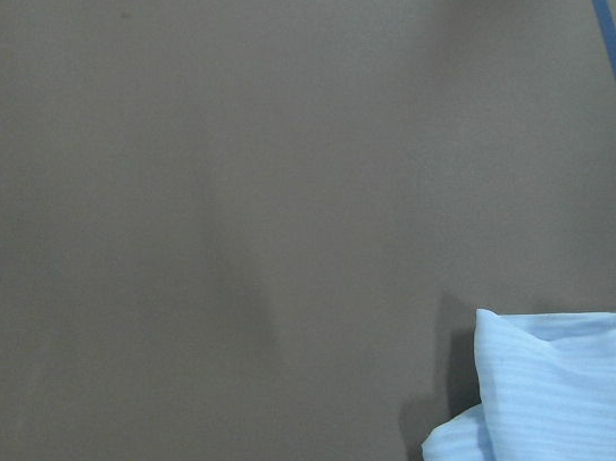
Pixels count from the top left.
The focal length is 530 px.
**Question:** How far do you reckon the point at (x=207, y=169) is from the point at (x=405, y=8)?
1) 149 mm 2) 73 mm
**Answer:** 1)

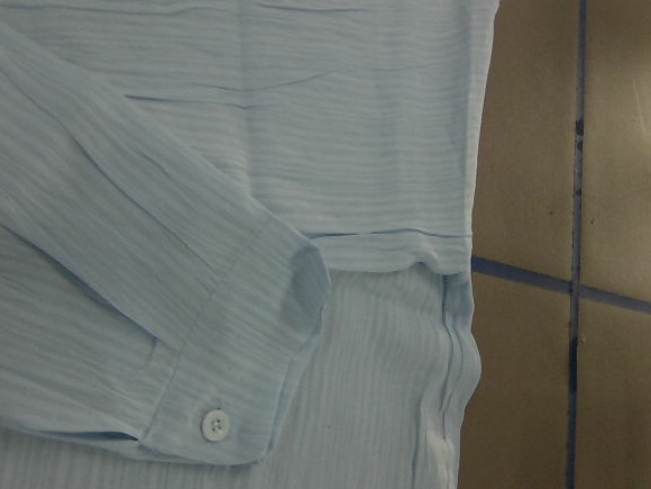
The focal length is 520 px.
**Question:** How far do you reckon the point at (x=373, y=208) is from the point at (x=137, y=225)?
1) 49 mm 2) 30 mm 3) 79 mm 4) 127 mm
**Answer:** 4)

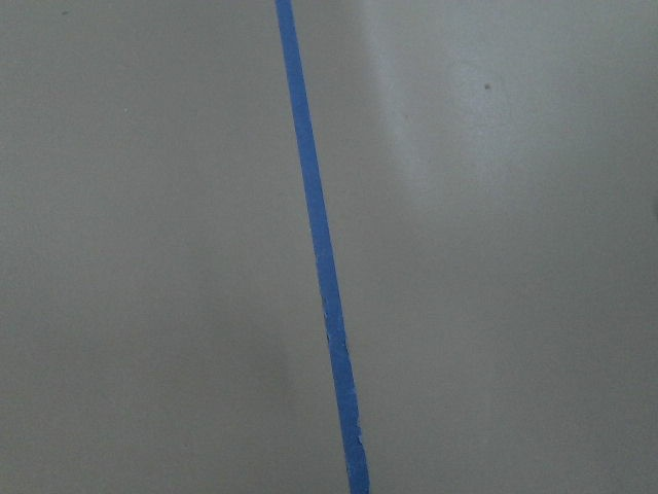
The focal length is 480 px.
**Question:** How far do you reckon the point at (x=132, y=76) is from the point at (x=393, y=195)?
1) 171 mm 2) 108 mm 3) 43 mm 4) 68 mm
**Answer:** 1)

